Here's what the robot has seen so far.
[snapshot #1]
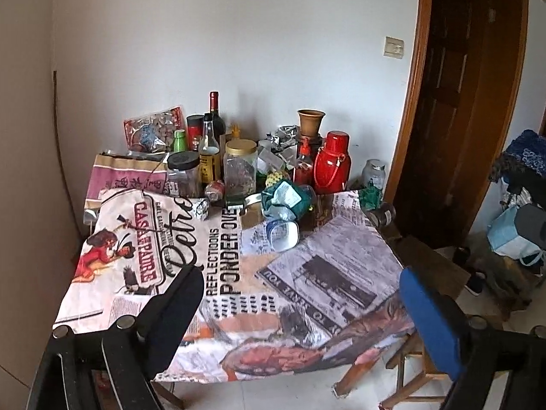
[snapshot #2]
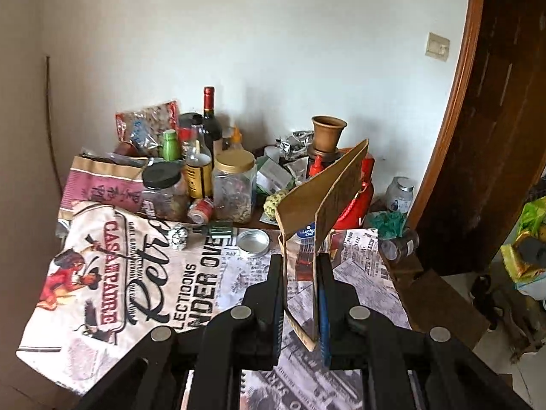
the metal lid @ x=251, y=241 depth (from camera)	55.8 centimeters
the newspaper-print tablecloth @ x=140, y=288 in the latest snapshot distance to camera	40.9 centimeters
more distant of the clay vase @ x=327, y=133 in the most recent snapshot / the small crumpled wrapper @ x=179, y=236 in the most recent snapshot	the clay vase
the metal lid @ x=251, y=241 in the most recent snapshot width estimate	7.3 centimeters
